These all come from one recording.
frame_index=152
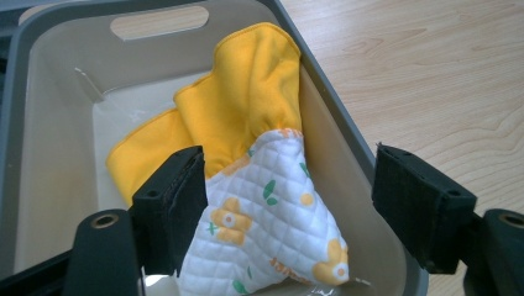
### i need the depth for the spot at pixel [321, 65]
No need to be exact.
31 centimeters

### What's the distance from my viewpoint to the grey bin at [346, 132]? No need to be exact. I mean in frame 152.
17 centimeters

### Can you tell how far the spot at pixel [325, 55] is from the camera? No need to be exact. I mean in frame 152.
32 centimeters

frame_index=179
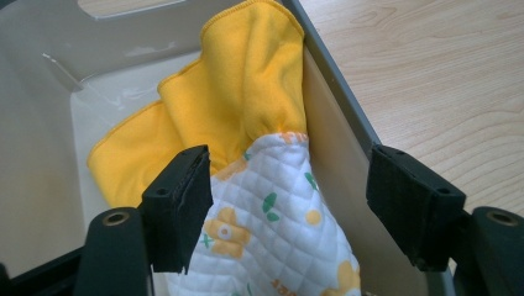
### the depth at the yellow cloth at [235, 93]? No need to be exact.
14 centimeters

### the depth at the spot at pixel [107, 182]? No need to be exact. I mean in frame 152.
23 centimeters

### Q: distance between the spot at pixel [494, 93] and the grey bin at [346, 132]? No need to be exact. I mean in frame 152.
26 centimeters

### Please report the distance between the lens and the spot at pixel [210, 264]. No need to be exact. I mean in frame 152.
17 centimeters

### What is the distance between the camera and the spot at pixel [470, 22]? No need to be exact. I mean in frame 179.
30 centimeters

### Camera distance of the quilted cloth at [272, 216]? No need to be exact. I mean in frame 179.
13 centimeters

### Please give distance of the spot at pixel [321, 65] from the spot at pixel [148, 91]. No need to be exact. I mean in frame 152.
19 centimeters

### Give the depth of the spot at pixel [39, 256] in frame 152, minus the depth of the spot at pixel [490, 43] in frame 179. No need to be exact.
-15 centimeters

